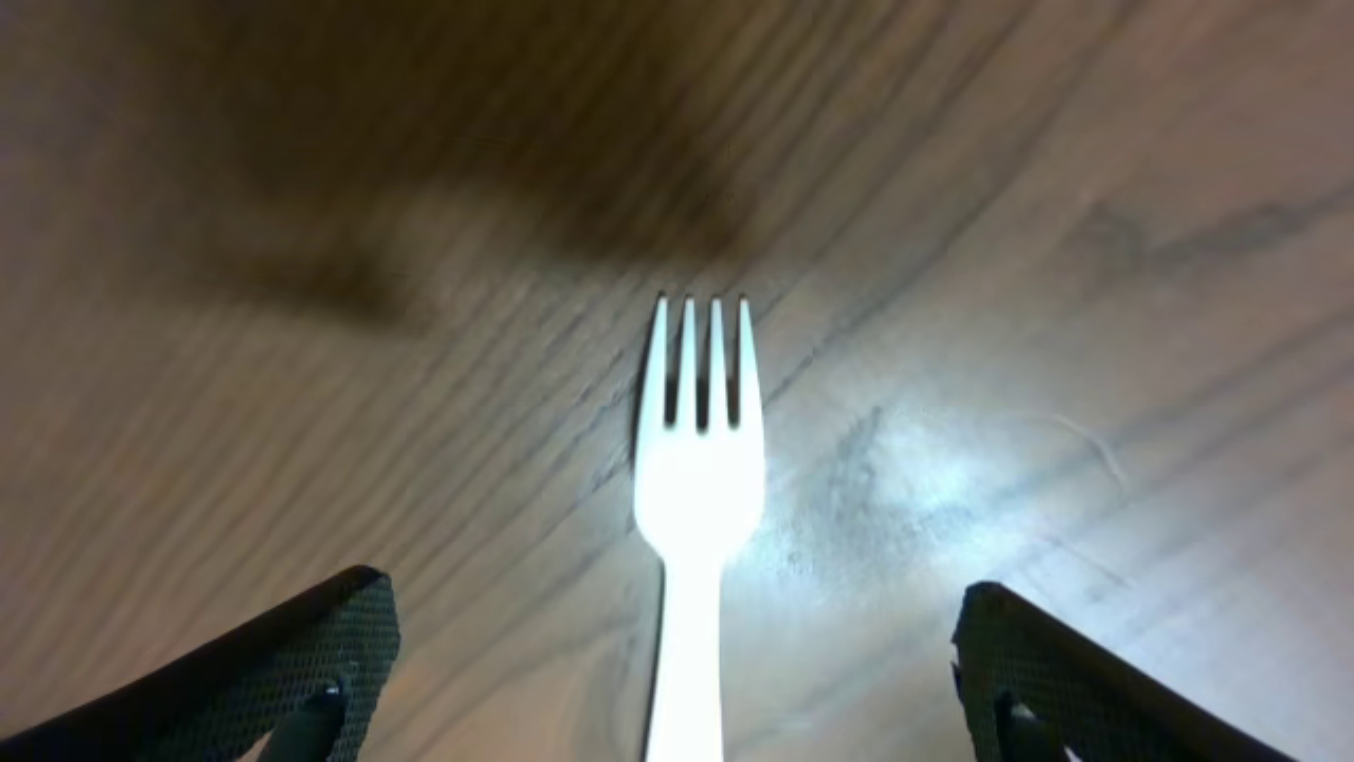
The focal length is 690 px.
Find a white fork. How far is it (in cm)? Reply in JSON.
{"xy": [699, 464], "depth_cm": 14.2}
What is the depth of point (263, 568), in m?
0.153
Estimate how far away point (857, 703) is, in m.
0.171
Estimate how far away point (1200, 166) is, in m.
0.126
